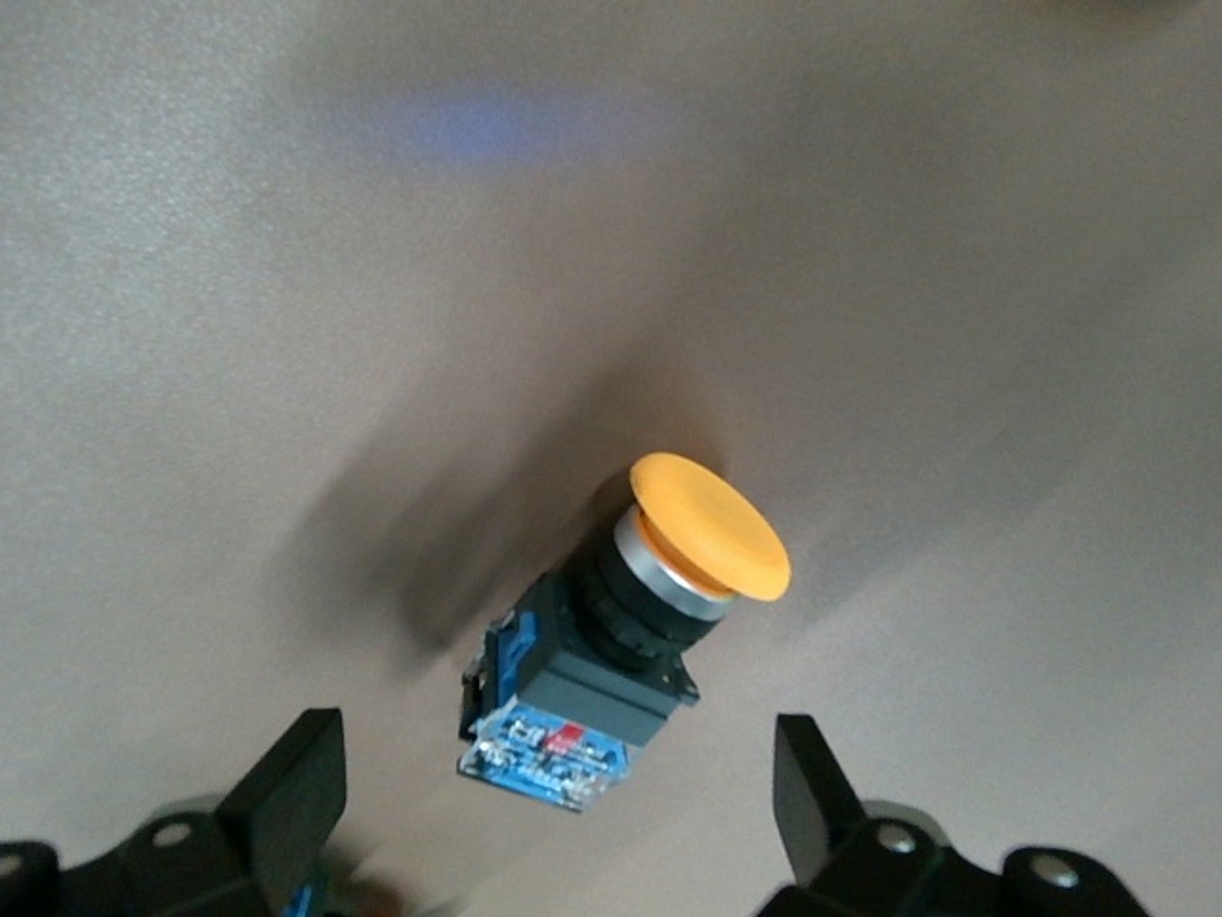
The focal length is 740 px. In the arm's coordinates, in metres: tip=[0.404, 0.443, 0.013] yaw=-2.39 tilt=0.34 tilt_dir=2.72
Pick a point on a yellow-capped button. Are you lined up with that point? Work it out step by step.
Yellow-capped button: pixel (642, 621)
Where the gripper would land: (566, 730)
Offset right in the image ≈ 0.014 m
Offset up in the image ≈ 0.039 m
Image right, in the arm's axes = (cos(yaw), sin(yaw)) = (cos(-2.39), sin(-2.39)) = (-0.731, -0.683)
Image up, in the arm's axes = (-sin(yaw), cos(yaw)) = (0.683, -0.731)
Move = offset right * image right + offset up * image up = 0.014 * (-0.731, -0.683) + 0.039 * (0.683, -0.731) = (0.016, -0.038) m
New position = tip + move = (0.404, 0.443) + (0.016, -0.038) = (0.420, 0.405) m
Length of the move = sqrt(0.016^2 + (-0.038)^2) = 0.041 m
Lined up (within 0.02 m)? 0.041 >= 0.02, so no
